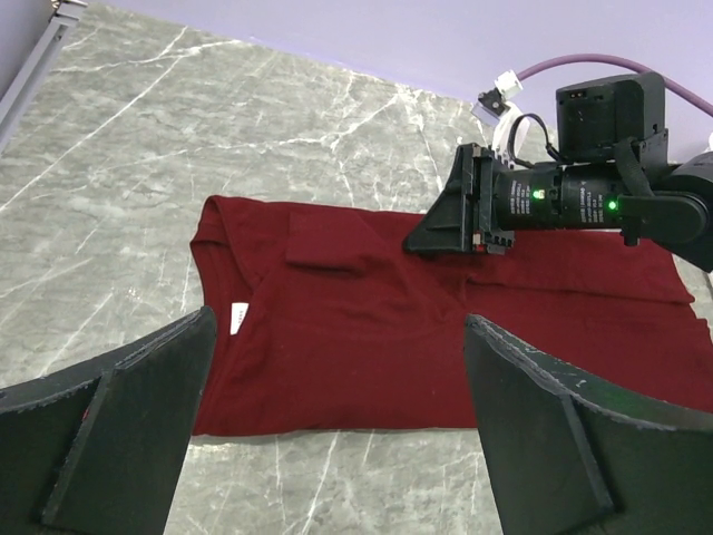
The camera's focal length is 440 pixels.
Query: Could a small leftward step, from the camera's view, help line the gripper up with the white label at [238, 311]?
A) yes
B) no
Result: A
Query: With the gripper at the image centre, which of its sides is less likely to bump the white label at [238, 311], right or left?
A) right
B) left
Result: A
